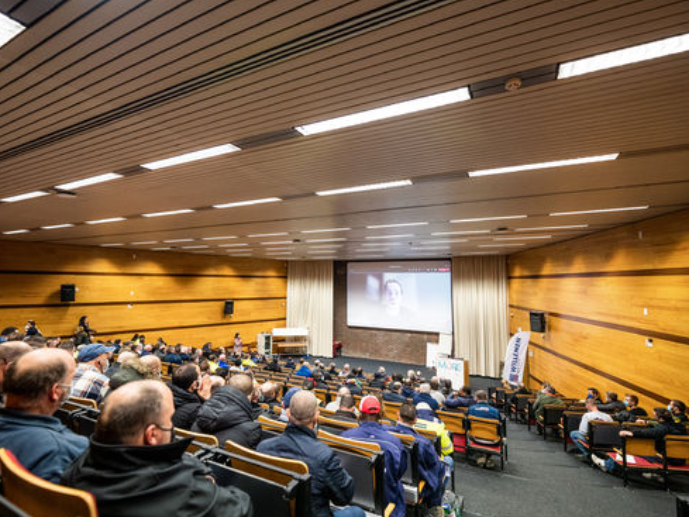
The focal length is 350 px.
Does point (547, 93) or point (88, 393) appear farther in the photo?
point (88, 393)

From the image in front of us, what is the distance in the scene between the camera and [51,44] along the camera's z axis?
1.94m

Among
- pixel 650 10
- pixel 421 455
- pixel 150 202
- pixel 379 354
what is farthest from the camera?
pixel 379 354

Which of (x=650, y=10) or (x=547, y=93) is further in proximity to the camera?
(x=547, y=93)

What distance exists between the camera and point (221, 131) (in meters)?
3.10

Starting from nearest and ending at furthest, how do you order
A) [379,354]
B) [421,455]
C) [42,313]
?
[421,455] < [42,313] < [379,354]

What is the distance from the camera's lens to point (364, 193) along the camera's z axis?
515 cm

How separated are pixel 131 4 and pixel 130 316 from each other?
13609mm

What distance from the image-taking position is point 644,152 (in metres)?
3.62

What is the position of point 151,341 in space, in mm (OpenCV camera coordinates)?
(-7396, 3163, 13213)

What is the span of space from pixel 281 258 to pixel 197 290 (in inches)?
173

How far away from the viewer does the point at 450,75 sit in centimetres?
226

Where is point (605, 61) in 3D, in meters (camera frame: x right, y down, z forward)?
(1.57, -1.19, 2.16)

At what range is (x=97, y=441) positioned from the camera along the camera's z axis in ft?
4.38

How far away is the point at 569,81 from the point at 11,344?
4299mm

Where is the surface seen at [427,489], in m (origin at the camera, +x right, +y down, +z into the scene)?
(0.80, 2.24, 3.49)

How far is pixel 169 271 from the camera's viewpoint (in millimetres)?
14272

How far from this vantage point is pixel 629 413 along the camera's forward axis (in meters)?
6.32

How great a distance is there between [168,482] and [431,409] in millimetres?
5737

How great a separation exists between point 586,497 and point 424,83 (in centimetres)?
582

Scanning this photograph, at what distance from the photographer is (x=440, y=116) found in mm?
2795

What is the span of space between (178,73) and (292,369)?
10.9 meters

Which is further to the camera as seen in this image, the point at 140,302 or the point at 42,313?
the point at 140,302
